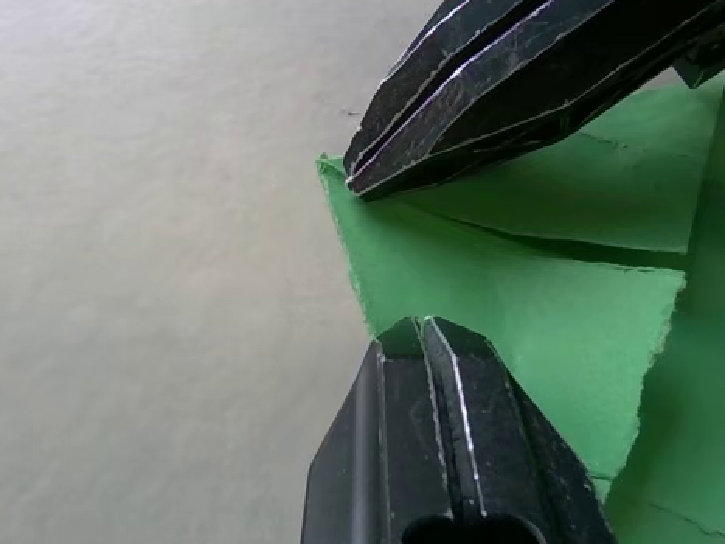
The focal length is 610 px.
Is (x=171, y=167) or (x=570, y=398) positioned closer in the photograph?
(x=570, y=398)

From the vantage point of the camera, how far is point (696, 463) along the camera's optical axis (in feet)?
0.299

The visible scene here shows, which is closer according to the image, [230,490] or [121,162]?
[230,490]

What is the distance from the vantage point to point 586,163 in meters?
0.128

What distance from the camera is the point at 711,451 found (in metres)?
0.092

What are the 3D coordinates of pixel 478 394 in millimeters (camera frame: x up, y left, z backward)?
(-14, -13, -68)

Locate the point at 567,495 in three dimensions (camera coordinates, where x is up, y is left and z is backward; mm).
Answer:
(-23, -21, -61)

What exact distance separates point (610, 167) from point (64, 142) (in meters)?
0.111

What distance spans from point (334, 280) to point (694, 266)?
67mm

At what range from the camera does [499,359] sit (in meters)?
0.075

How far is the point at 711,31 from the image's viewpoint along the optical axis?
10.0 cm

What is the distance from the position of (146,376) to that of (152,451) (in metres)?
0.012

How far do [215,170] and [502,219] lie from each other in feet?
0.186

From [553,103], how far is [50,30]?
11.1 cm

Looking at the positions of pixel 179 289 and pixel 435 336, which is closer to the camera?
pixel 435 336

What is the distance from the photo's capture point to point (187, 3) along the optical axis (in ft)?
0.486

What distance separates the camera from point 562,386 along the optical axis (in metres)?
0.097

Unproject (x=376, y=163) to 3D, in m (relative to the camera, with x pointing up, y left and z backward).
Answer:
(0.020, -0.003, -0.114)

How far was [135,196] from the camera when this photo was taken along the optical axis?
0.379 ft

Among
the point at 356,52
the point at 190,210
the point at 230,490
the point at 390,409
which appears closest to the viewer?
the point at 390,409

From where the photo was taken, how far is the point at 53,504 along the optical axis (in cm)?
8.4

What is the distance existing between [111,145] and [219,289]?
0.040 meters

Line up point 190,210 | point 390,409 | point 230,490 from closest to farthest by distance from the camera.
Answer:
1. point 390,409
2. point 230,490
3. point 190,210
